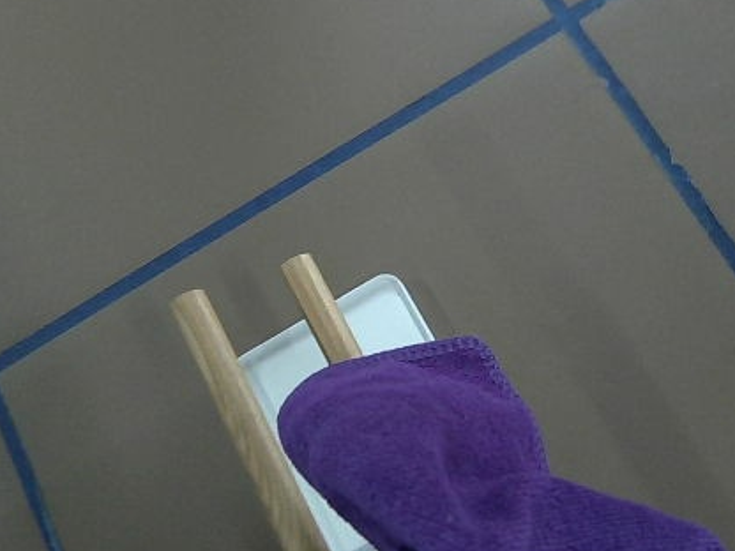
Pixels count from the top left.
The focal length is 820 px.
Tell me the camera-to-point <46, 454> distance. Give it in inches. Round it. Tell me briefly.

Its depth is about 19 in.

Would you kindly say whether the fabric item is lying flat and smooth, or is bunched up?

Bunched up

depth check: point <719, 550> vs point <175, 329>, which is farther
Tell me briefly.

That would be point <175, 329>.

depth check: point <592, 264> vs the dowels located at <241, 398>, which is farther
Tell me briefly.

Farther: point <592, 264>

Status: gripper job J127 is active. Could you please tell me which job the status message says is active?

The active job is J127.

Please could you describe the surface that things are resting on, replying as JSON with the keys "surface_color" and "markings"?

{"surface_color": "grayish brown", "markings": "blue lines"}

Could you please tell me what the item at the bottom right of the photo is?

A purple cloth

